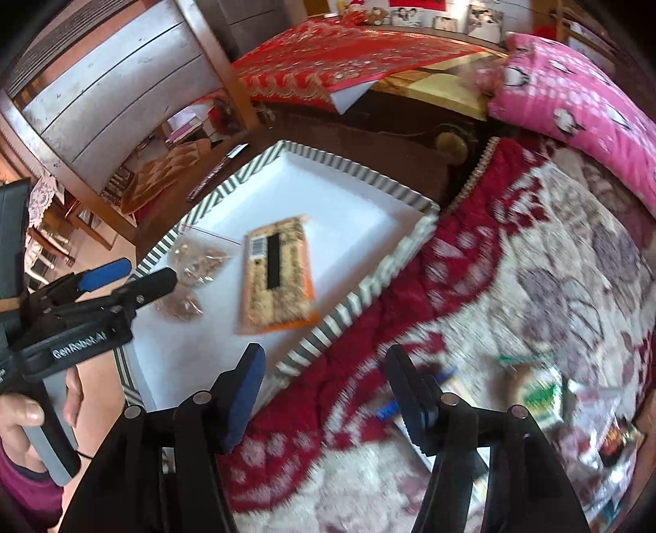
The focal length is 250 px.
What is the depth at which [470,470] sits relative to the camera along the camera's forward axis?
0.129 ft

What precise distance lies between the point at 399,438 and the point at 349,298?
117mm

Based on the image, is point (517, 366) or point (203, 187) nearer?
point (517, 366)

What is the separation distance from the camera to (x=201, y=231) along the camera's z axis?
10.14 inches

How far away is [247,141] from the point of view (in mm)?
409

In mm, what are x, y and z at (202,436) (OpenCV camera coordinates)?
(-35, 47, 52)

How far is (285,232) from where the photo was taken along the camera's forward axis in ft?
0.760

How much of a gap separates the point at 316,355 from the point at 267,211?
17.8 cm

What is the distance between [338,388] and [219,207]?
0.252 meters

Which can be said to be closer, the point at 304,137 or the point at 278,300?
the point at 278,300

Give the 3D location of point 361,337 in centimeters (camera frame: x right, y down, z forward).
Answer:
(3.0, 6.2, 21.4)

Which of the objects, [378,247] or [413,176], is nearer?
[378,247]

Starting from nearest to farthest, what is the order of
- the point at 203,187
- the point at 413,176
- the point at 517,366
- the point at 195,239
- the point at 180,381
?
the point at 517,366 < the point at 180,381 < the point at 195,239 < the point at 413,176 < the point at 203,187

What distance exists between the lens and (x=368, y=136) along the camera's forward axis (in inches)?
12.90

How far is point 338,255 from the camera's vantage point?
0.230 metres

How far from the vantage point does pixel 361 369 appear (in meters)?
0.196

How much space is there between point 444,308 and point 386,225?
95 mm

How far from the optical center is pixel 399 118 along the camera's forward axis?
1.604 ft

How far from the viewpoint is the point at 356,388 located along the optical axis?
0.615 ft

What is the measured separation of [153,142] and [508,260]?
3039mm

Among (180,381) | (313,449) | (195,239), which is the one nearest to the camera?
(313,449)

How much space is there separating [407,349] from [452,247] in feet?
0.366

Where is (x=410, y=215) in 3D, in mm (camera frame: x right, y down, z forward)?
(75, -47, 220)
